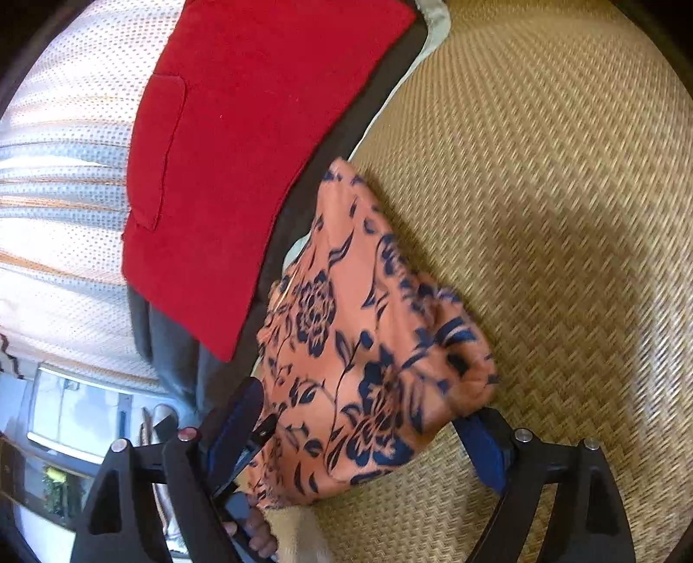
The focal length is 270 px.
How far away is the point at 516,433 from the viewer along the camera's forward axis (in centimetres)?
6.8

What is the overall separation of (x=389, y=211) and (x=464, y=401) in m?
0.192

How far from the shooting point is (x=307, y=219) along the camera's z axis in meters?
0.478

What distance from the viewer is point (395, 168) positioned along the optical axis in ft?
0.797

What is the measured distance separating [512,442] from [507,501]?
2.7cm

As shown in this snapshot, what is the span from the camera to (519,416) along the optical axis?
0.105m

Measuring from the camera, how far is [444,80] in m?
0.189

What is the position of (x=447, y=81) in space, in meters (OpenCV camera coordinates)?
(0.100, -0.217, 0.185)

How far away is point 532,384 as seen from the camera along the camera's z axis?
0.104 meters

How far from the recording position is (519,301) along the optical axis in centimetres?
12.1

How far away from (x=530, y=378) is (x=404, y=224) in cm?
15.9

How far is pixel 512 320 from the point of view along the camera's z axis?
0.403 feet

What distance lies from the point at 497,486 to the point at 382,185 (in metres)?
0.269

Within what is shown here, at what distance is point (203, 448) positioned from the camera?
6.8 cm

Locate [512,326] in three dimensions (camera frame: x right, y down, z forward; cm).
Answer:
(8.8, 1.5, 12.2)

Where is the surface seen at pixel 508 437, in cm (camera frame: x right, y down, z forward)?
(5.3, 4.6, 6.8)
